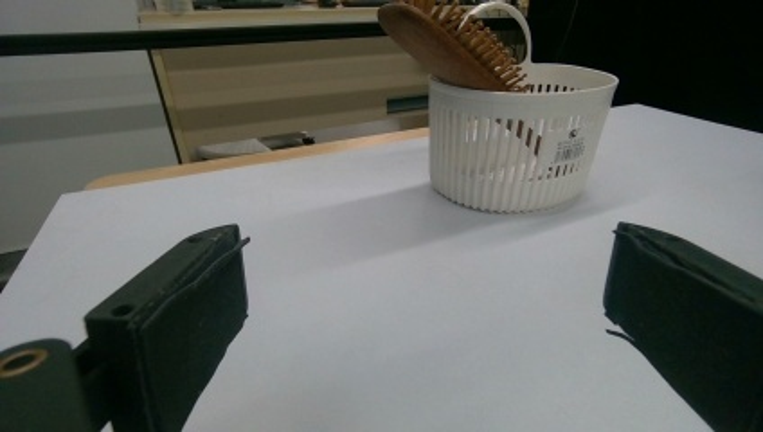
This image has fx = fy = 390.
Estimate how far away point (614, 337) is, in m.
0.211
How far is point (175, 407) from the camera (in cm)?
6.4
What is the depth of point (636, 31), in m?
1.372
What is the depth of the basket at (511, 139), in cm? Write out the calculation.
Actual size ~ 14.2 cm
Edge pixels: (430, 86), (595, 141)
Size in the image = sqrt((595 - 430)**2 + (141 - 86)**2) = 174 px
Distance = focal length * actual size / size in the image = 390 * 14.2 / 174 = 31.8 cm
